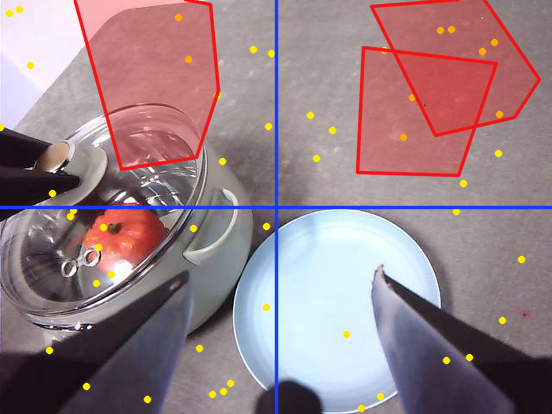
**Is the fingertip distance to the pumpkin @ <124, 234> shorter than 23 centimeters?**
No.

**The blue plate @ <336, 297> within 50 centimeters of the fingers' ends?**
Yes.

